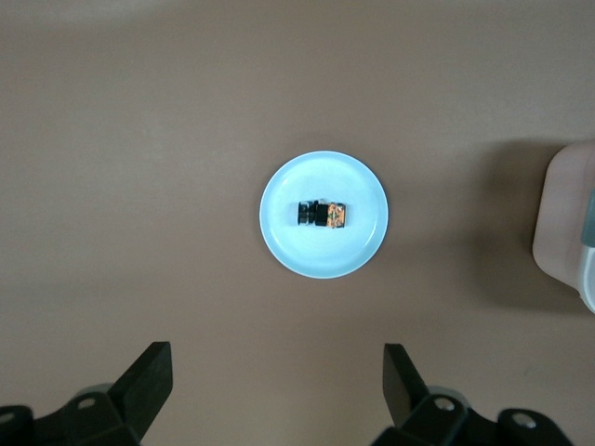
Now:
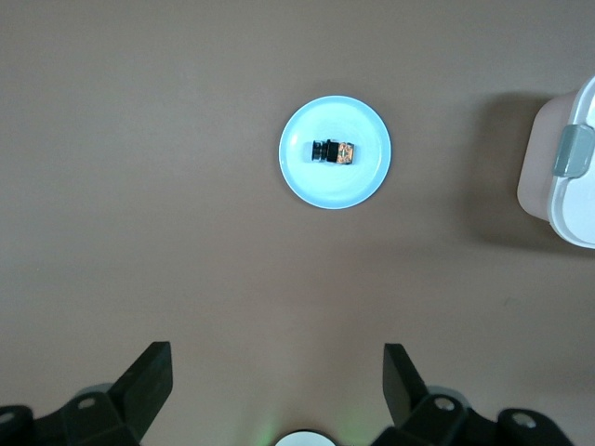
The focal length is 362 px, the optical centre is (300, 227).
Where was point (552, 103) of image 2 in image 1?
[567, 151]
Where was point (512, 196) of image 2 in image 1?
[527, 253]
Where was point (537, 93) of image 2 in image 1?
[549, 139]
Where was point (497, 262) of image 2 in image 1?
[514, 327]
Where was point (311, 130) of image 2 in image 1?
[296, 189]
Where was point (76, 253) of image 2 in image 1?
[28, 337]
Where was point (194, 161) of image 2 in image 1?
[163, 228]
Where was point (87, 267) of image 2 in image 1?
[42, 352]
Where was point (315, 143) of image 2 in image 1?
[301, 205]
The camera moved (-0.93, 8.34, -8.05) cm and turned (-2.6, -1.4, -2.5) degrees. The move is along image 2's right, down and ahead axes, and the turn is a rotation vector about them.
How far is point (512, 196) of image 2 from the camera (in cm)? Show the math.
Match in image 1: (527, 253)
Lens distortion: small
Without the rotation = (527, 253) rotated by (2.6, 1.4, 2.5) degrees = (538, 247)
Disparity in y = 247 - 196 = 51 px
Pixels from centre = 247 - 227 = 20 px
Depth = (focal length * move down - pixels from centre * move ahead) / disparity = (362 * 8.34 - 20 * (-8.05)) / 51 = (3019.08 - (-161)) / 51 = 3180.08 / 51 = 62.4 cm
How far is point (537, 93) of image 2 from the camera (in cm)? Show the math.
Match in image 1: (549, 139)
Lens distortion: small
Without the rotation = (549, 139) rotated by (2.6, 1.4, 2.5) degrees = (569, 131)
Disparity in y = 131 - 93 = 38 px
Pixels from centre = 131 - 227 = -96 px
Depth = (focal length * move down - pixels from centre * move ahead) / disparity = (362 * 8.34 - (-96) * (-8.05)) / 38 = (3019.08 - 772.8) / 38 = 2246.28 / 38 = 59.1 cm
